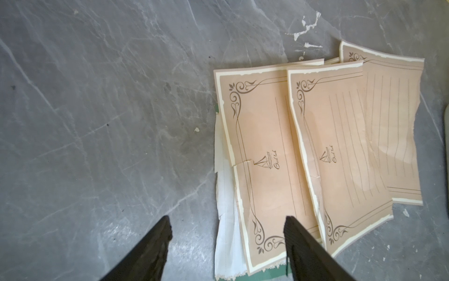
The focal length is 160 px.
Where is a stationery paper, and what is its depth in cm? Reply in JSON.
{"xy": [272, 190], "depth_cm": 16.2}
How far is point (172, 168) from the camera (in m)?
0.147
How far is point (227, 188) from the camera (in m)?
0.157
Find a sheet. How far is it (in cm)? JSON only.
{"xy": [351, 198], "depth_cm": 18.1}
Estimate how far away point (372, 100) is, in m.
0.209
